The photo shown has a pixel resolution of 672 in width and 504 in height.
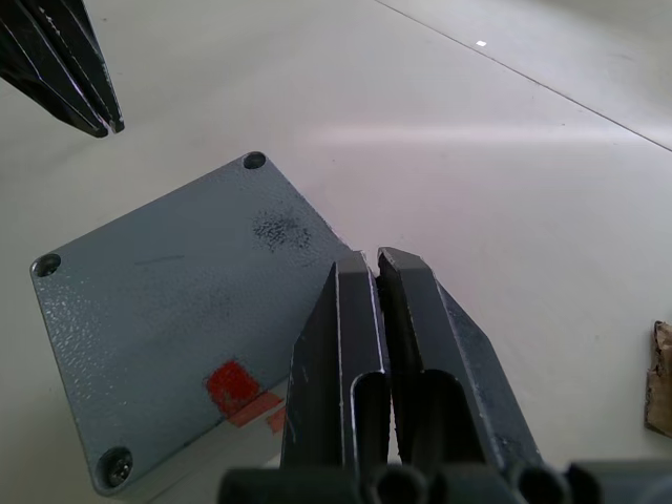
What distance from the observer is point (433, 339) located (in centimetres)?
6.5

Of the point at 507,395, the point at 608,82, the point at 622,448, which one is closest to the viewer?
the point at 507,395

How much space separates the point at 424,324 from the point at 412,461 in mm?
23

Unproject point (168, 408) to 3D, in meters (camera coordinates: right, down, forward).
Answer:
(-0.035, 0.034, 0.086)

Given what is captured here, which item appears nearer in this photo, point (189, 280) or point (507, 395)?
point (507, 395)

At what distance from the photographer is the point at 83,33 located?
12.9 cm

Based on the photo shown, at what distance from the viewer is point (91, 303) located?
10.3 cm

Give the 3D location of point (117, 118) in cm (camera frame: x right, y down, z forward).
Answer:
(-7.8, -4.7, 14.5)

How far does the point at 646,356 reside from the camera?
13.5 cm

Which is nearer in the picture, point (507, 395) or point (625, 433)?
point (507, 395)

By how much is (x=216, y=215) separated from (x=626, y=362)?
0.458 feet

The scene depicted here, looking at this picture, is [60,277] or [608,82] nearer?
[60,277]

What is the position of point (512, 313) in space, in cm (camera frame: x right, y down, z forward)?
(6.4, 2.3, 14.7)

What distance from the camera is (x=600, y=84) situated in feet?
0.739

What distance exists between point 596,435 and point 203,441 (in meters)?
0.114

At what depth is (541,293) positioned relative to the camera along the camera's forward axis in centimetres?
15.1

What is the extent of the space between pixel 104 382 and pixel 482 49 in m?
0.264

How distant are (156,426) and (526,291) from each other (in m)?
0.129

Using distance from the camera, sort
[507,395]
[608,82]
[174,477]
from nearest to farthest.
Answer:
[507,395]
[174,477]
[608,82]

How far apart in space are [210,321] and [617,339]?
134 mm

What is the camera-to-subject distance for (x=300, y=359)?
0.078 meters

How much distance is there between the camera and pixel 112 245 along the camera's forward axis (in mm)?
114

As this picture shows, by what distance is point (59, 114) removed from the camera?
0.444 feet
